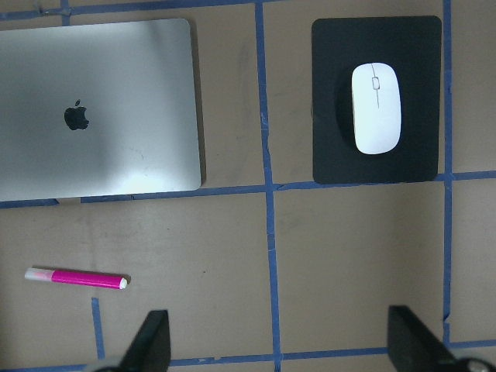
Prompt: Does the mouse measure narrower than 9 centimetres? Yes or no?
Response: Yes

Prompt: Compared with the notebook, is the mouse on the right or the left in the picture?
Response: Right

